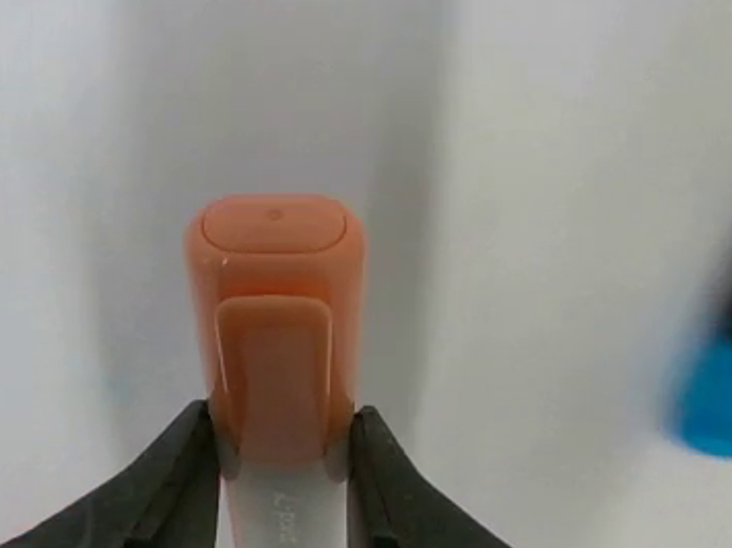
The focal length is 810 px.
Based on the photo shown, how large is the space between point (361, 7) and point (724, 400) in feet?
0.421

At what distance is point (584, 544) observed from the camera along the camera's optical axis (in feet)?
0.814

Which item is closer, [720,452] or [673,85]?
[673,85]

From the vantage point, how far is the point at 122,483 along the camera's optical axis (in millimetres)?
100

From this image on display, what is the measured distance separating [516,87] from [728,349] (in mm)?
82

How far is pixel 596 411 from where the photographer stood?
0.713 feet

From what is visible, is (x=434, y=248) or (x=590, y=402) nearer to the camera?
(x=434, y=248)

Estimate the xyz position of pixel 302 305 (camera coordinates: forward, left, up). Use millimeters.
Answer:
(117, 9, -5)

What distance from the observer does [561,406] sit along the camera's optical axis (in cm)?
21.5

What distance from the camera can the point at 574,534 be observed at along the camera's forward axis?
24.5 centimetres

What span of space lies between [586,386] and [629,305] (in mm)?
26

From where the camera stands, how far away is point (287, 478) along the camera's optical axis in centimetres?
14.3

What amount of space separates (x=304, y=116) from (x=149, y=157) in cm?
3.3

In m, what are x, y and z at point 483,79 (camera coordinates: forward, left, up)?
(0.164, -0.023, 0.038)

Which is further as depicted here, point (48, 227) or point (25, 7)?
point (48, 227)

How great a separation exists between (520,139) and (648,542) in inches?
5.78

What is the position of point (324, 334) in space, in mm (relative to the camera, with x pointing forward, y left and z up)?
(120, 6, -9)

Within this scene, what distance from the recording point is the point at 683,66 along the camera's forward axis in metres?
0.167

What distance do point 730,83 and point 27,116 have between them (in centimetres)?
14.1

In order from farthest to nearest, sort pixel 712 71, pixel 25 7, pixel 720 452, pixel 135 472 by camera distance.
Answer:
pixel 720 452, pixel 712 71, pixel 25 7, pixel 135 472

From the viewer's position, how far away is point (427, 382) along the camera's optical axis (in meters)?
0.206

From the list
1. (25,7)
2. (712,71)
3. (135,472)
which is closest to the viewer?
(135,472)

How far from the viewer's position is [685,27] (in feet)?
0.534
